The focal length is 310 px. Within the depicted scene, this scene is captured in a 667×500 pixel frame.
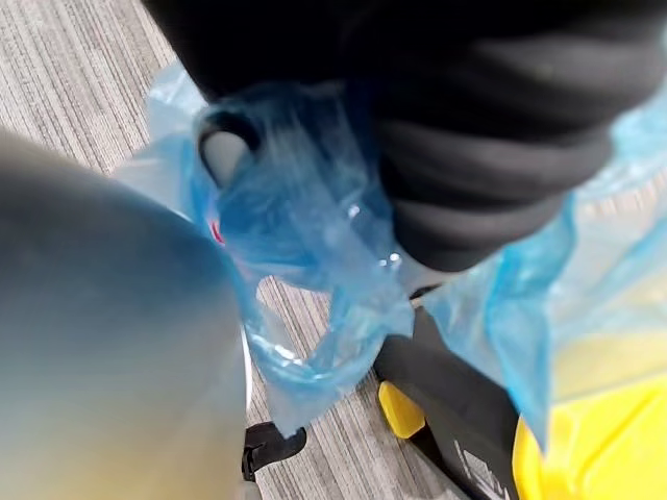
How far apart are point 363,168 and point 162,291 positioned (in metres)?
0.051

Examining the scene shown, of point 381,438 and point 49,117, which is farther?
point 381,438

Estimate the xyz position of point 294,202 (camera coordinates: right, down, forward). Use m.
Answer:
(-0.012, -0.014, 0.076)

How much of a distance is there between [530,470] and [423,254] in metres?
0.288

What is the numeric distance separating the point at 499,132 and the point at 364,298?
0.051m

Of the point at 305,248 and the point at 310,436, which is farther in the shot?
the point at 310,436

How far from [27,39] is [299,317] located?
609 millimetres

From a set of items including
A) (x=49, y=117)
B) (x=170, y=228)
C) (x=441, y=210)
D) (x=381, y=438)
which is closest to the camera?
(x=441, y=210)

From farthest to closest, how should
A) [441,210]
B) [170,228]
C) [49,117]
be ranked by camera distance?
[49,117] → [170,228] → [441,210]

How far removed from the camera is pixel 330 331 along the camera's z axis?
0.101 metres

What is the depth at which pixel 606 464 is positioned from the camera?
24.0cm

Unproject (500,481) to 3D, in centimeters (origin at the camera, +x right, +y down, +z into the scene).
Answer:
(16.4, 23.1, 32.3)

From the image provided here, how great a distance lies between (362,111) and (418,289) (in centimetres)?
5.0

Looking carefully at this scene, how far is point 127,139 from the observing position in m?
0.500

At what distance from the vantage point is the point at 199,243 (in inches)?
3.57

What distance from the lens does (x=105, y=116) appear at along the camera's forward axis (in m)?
0.491

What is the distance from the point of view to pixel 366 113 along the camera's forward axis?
6.0 cm

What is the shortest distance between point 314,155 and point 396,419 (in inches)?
25.47

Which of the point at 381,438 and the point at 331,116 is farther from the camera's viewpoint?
the point at 381,438

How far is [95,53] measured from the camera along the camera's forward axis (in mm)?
487

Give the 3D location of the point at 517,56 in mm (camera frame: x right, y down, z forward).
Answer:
(23, -26, 40)

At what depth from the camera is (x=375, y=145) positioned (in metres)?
0.063

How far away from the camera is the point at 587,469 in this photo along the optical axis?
23.9 cm
